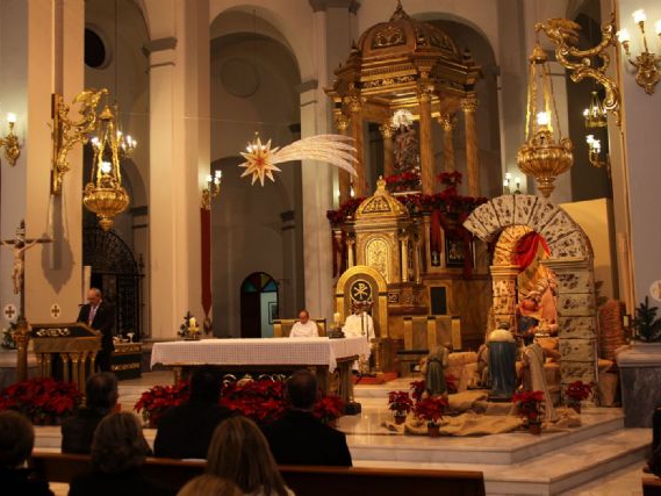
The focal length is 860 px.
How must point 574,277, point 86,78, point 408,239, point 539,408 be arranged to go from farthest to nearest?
1. point 86,78
2. point 408,239
3. point 574,277
4. point 539,408

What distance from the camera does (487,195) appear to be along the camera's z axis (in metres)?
21.8

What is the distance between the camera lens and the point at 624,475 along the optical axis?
781 cm

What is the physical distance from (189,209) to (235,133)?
7.40 metres

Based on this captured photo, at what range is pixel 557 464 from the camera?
7.71 metres

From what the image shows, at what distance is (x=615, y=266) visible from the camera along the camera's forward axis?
54.9 ft

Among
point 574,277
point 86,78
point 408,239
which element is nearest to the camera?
point 574,277

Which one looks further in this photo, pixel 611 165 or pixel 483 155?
pixel 483 155

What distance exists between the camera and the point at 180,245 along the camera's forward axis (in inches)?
608

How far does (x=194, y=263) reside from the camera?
15.6 metres

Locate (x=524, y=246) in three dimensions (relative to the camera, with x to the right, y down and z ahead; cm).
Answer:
(344, -2, 1538)

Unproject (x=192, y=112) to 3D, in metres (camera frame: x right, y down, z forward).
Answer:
(-2.54, -2.50, 15.85)

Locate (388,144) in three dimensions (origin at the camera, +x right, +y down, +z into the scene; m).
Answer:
(1.25, -2.23, 18.67)

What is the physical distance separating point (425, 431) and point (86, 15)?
14545mm

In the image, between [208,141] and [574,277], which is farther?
[208,141]

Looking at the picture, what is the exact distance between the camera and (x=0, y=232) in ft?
38.0

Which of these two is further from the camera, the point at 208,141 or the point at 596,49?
the point at 208,141

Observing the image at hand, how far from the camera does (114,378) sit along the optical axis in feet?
16.4

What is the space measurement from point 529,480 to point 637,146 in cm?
435

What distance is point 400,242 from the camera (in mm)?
15885

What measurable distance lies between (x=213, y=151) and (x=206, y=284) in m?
7.01

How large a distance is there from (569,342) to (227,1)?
445 inches

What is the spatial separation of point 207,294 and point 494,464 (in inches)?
358
